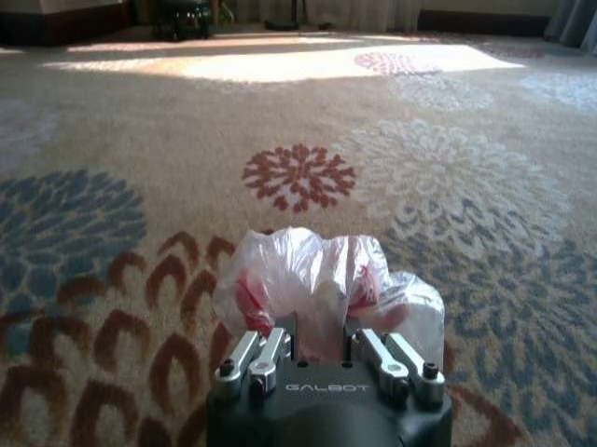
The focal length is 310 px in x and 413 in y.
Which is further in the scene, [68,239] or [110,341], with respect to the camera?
[68,239]

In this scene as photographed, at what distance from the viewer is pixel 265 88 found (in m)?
0.93

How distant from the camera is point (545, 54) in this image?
4.756 feet

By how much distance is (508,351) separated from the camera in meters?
0.30

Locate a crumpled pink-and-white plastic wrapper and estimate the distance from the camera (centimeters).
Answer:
[317, 284], 19.3 centimeters

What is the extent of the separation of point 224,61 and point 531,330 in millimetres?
1160

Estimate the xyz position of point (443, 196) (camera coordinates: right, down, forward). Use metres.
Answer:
(0.238, -0.037, 0.507)

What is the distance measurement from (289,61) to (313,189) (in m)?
0.83

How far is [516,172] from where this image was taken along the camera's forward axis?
575 mm

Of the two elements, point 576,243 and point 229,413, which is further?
point 576,243

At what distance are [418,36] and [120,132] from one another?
5.546 feet

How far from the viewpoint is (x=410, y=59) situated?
129.7 centimetres

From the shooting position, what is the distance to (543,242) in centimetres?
42.7

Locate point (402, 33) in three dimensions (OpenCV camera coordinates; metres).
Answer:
(0.614, -0.885, 1.842)

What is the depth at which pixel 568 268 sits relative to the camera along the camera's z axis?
1.283 ft

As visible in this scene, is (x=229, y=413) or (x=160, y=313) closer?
(x=229, y=413)

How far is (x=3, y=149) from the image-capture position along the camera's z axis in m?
0.59

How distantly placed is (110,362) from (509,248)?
1.619 ft
